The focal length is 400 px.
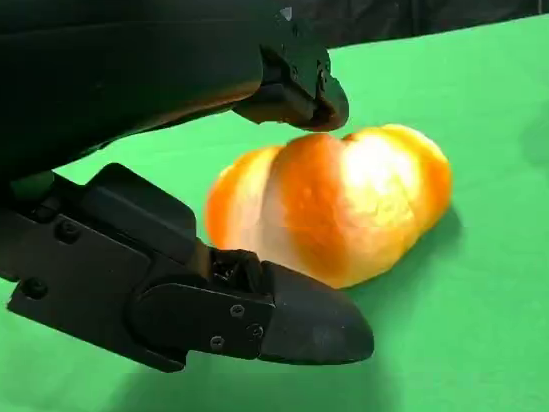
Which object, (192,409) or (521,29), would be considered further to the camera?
(521,29)

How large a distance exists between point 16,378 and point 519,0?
0.970 meters

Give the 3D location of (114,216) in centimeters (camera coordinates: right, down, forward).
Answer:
(-3.3, 0.2, 8.1)

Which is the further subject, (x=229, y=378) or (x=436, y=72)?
(x=436, y=72)

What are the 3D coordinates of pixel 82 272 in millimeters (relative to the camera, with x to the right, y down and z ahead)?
(-38, 13, 77)

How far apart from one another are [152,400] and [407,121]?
229 millimetres

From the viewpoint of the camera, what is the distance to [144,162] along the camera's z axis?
33.7cm

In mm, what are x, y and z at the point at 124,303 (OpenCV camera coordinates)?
(-31, 20, 80)

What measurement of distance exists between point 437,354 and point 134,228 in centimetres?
10.4

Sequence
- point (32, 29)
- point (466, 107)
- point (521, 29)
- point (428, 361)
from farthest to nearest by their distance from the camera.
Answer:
point (521, 29)
point (466, 107)
point (428, 361)
point (32, 29)

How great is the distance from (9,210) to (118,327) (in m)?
0.031

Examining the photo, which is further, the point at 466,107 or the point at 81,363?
the point at 466,107

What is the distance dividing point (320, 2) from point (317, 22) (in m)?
0.043

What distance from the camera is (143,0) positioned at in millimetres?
66

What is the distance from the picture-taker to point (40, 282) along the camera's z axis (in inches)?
2.96

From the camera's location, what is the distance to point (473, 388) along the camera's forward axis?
118 mm

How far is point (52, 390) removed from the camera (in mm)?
156

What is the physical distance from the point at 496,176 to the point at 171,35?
180mm

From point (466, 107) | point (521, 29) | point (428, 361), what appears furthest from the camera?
point (521, 29)

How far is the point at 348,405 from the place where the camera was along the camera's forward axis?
4.83 inches

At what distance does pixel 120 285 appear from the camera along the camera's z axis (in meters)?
0.079

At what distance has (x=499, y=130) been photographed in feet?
0.757

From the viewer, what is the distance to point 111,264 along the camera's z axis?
3.07 inches
